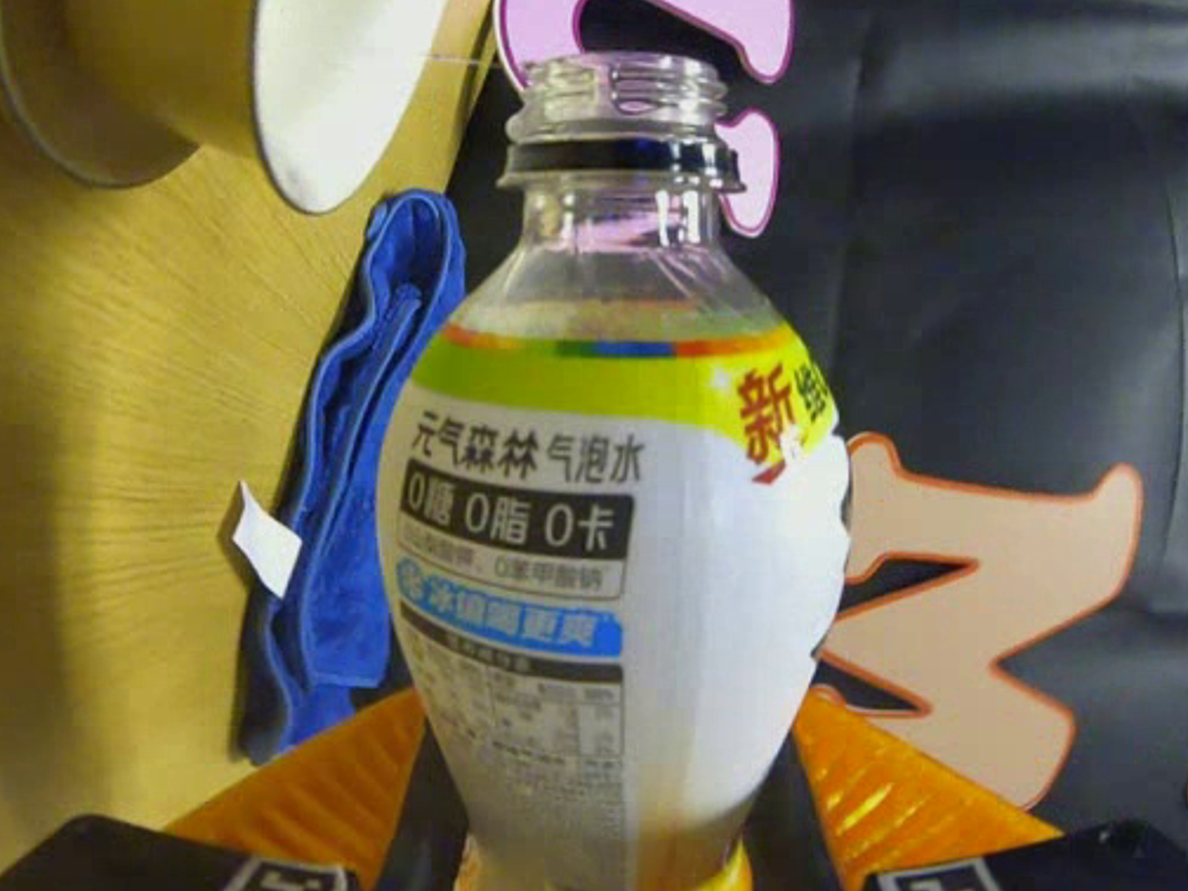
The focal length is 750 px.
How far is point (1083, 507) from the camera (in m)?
0.566
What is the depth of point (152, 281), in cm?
17.8
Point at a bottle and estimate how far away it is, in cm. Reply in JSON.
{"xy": [614, 474], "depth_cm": 6.6}
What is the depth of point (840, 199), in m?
0.634
